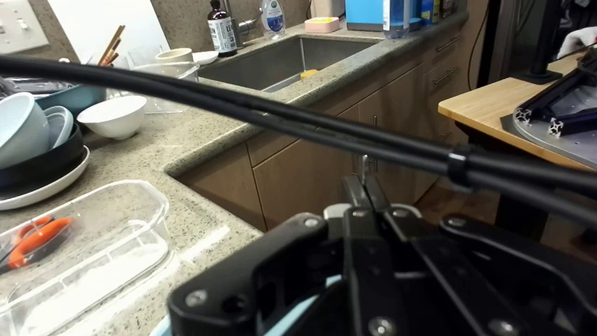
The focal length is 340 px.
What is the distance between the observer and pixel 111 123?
62.7 cm

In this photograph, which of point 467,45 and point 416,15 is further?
point 467,45

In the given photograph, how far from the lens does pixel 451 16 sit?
4.160 feet

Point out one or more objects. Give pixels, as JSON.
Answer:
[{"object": "slim spoon handle", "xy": [365, 165]}]

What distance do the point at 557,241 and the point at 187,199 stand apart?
1540 millimetres

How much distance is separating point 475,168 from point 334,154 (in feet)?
2.832

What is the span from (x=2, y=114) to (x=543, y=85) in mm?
1045

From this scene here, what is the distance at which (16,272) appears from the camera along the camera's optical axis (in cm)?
39.8

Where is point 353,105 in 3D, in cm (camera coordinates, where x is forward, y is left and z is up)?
(95.7, -14.8, 17.8)

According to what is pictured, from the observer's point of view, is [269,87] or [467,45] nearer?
[269,87]

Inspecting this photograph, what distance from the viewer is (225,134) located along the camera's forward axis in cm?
65.0

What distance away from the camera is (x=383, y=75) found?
1.030 metres

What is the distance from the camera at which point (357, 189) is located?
0.151 meters

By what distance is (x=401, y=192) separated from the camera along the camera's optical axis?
55.46 inches

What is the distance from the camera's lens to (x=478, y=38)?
4.487ft

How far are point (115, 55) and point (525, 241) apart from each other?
797 mm

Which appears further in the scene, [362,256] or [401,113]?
[401,113]

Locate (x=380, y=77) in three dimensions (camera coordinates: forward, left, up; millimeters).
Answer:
(1018, -237, 272)
